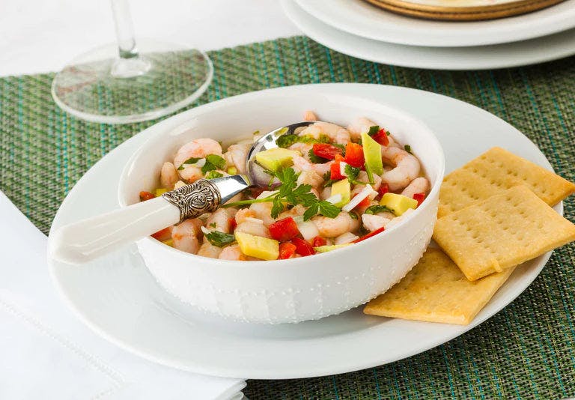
Tell me how far into the scene the square cracker at x=436, y=292 sits, measured from the camera. I need it in cm. Roughly is fine. Tell me briefly. Answer: Depth: 59 cm.
Tell me how far into the scene the silver spoon sits, measured from the camera. I need it in cm. Roughly is fine. Tell me briefly. Answer: Depth: 58 cm.
Tell me how far into the scene the white dinner plate at x=270, y=345 sits, measured from the camera. I need it in cm. Roughly is fine. Tell me briefly. Answer: Depth: 57 cm.
Tell me how far into the scene the cooked shrimp at x=327, y=131 sits, measured from the camera. I need it in cm. Roughly is fine. Tell me briefly. Answer: Depth: 67 cm.
Tell me how far into the scene the avocado chunk at x=372, y=155 sits, measured from the camera. I need it in cm. Roughly is fine. Tell me briefly. Answer: Depth: 64 cm.
Tell me how far into the scene the white bowl at x=296, y=274 sits, measured from the camera. I need it in cm. Roughly is fine. Tell me briefly. Answer: Depth: 55 cm.
the depth at the surface at x=386, y=337? I need it in cm. Roughly is fine. Answer in a sentence. Answer: The depth is 56 cm.
What distance is the surface at x=564, y=339 from the camera at? I need it in cm. Roughly is fine. Tell me briefly. Answer: Approximately 60 cm.
